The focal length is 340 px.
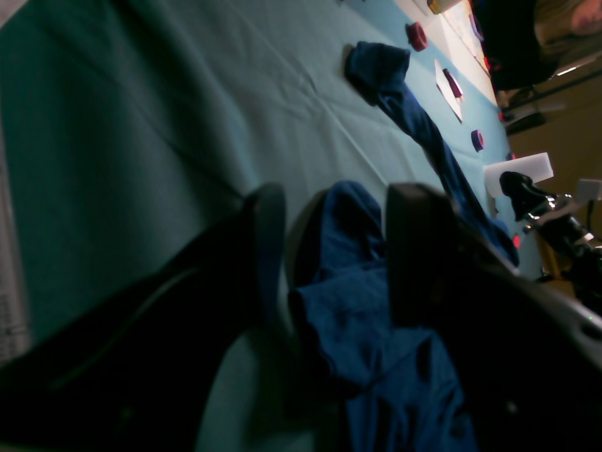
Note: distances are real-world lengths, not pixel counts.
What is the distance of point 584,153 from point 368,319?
311.9 cm

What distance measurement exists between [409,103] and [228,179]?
1.071ft

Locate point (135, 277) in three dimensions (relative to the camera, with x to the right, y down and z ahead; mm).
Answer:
(-75, 24, 167)

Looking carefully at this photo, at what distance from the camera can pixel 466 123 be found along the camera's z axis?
28.31 inches

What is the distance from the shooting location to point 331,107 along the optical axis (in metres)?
0.33

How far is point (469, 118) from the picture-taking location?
758 mm

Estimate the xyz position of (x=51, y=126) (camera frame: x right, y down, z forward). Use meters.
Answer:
(-0.106, -0.043, 0.160)

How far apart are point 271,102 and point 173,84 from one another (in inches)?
3.09

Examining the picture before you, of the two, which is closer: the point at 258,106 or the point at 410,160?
the point at 258,106

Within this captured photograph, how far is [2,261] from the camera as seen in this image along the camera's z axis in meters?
0.13

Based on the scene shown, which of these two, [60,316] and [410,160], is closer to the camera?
[60,316]

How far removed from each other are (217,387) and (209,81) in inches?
7.13

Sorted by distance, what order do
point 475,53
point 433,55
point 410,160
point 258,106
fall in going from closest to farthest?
point 258,106 → point 410,160 → point 433,55 → point 475,53

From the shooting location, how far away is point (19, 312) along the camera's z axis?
0.13 metres

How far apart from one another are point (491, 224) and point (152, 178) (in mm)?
585

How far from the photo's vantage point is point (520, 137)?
268.0cm

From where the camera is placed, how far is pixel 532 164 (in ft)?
2.29

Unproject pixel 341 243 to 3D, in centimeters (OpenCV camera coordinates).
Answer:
(3.5, 1.5, 28.3)

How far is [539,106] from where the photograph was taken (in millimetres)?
2620

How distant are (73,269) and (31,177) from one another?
40 millimetres

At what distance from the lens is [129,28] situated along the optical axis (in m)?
0.20

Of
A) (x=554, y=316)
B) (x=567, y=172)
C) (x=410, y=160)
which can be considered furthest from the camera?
(x=567, y=172)

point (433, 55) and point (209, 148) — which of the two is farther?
point (433, 55)
